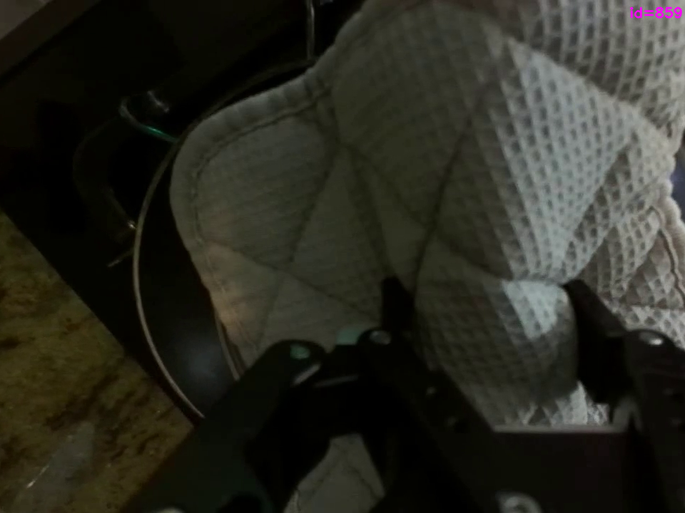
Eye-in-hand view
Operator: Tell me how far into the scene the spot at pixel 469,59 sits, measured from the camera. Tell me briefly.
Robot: Close to 4.6 in.
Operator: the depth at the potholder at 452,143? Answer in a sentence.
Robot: It's 4.9 in away.
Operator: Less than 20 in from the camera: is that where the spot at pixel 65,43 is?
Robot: Yes
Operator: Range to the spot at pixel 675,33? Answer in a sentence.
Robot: I'd estimate 4.6 in.
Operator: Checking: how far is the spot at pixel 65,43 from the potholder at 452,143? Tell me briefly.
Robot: About 10.2 in apart.
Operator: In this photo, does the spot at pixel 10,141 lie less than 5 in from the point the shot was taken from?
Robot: No
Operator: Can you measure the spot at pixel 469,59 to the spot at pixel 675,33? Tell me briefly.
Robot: approx 2.0 in
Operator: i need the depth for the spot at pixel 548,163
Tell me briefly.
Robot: Roughly 4.8 in.
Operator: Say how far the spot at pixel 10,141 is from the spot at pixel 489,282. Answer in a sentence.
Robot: It comes to 11.8 in.
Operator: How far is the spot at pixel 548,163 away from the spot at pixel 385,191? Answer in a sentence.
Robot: The distance is about 1.7 in.
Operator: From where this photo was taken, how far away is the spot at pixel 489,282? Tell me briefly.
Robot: Depth: 5.2 in.
